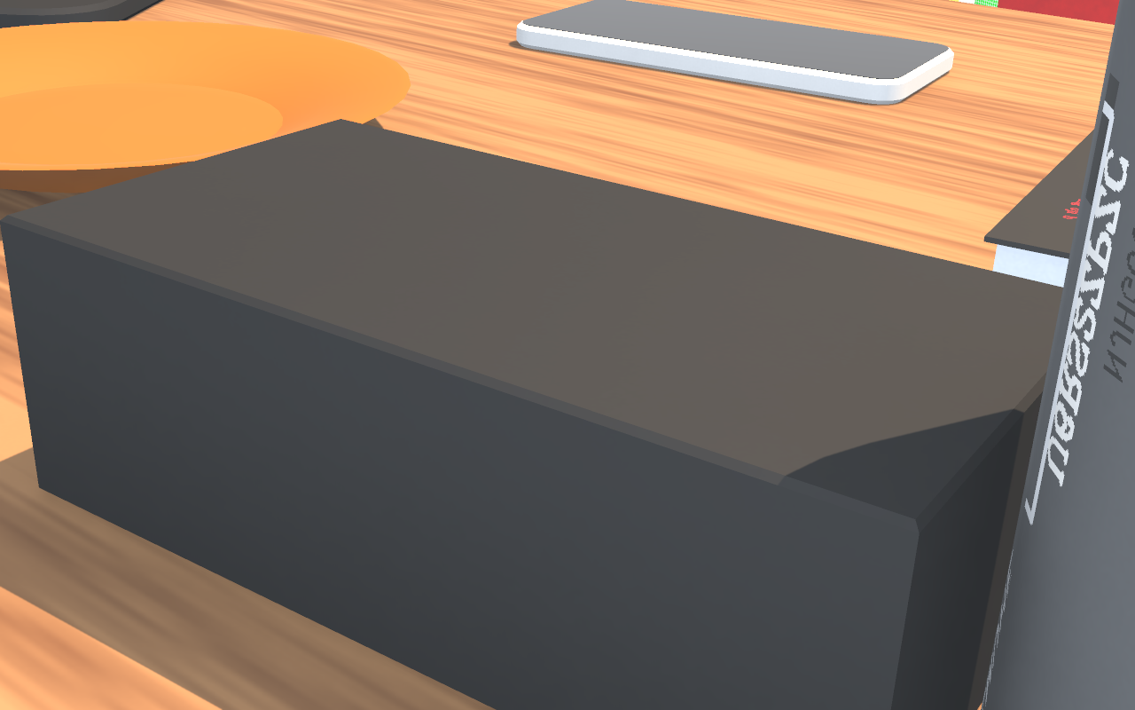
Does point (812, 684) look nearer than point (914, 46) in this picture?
Yes

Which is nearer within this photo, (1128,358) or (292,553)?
(1128,358)

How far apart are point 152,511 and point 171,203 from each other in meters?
0.044

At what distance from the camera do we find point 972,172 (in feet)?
1.238

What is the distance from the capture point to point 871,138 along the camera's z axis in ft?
1.330

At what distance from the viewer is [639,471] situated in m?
0.140

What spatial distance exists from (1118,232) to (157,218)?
0.129 m

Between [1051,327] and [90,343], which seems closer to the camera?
[1051,327]

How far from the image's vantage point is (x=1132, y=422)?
11.1 cm

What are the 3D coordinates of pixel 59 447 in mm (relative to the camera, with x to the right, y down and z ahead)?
(-74, 14, 201)

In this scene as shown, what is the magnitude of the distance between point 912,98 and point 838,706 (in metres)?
0.349

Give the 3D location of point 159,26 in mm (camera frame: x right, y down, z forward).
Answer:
(-132, -106, 445)

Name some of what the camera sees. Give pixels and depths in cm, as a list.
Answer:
- phone (741, 49): 47.4 cm

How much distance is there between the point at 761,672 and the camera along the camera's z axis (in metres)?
0.140

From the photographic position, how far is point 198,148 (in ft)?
1.184

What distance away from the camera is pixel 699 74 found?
18.51 inches

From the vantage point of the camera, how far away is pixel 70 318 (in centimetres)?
18.9

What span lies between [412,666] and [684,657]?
4.2 centimetres
